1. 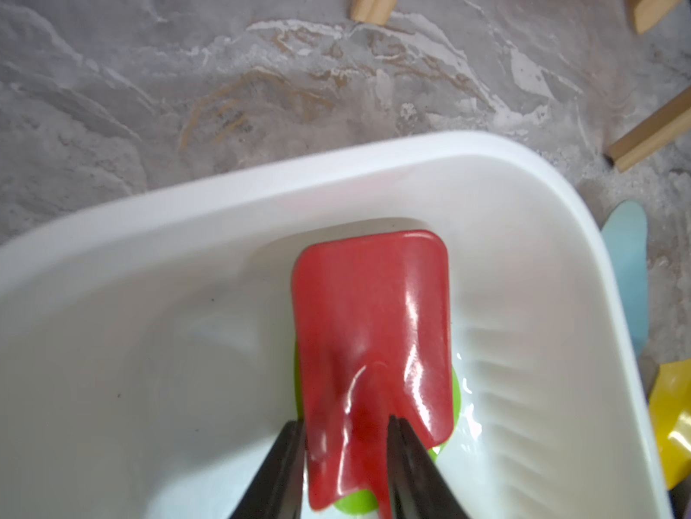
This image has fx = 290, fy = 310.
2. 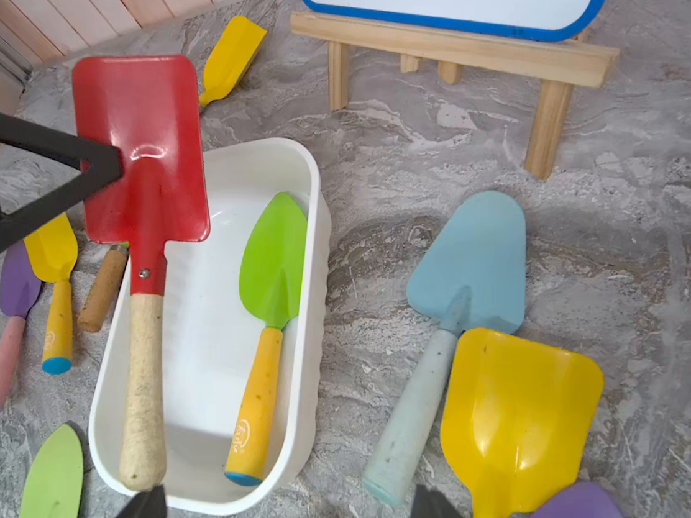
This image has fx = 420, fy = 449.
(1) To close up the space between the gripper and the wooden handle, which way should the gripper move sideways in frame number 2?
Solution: left
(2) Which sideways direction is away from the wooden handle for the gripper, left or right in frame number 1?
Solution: left
